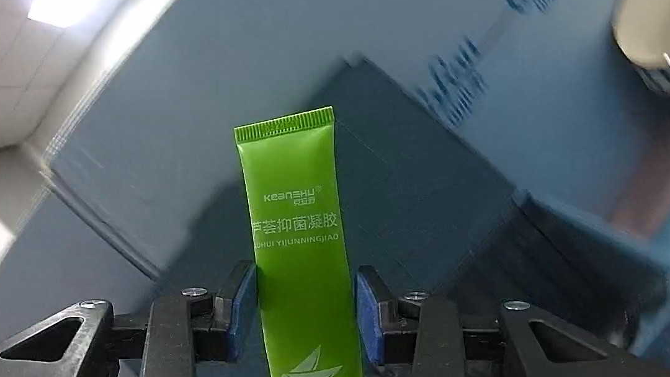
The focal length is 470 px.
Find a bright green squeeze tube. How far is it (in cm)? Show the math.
Position in the image: (286, 157)
Edges: (257, 264), (345, 254)
Span in the image = √((345 − 257)² + (264 − 254)²) = 89 px
Actual span ≈ 2.5 cm
Distance from the camera = focal length × actual span ÷ span in the image = 470 × 2.5 ÷ 89 = 13.2 cm
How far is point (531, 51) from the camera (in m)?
0.23
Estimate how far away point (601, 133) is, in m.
0.23
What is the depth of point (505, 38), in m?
0.22
